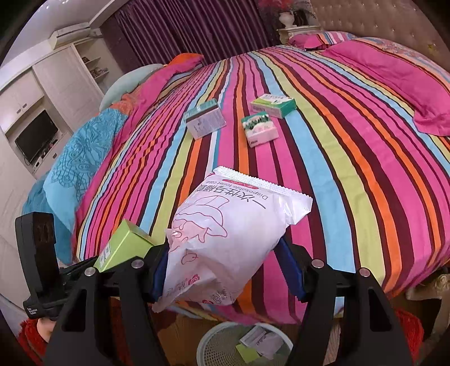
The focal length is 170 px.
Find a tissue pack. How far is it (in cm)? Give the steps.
Position in the image: (205, 118)
Endpoints: (186, 127), (221, 111)
Apparent size = √((221 − 186)² + (127 − 111)²) = 38 px
Physical size ≈ 7.9 cm
Depth = focal length × physical size / apparent size = 170 × 7.9 / 38 = 35.3 cm
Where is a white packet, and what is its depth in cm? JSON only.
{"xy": [235, 218], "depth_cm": 9.0}
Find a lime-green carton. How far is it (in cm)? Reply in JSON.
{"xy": [128, 241], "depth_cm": 14.1}
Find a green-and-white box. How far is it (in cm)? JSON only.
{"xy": [277, 105], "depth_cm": 29.0}
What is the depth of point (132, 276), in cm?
6.1
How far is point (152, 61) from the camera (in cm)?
212.1
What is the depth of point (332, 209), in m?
0.165
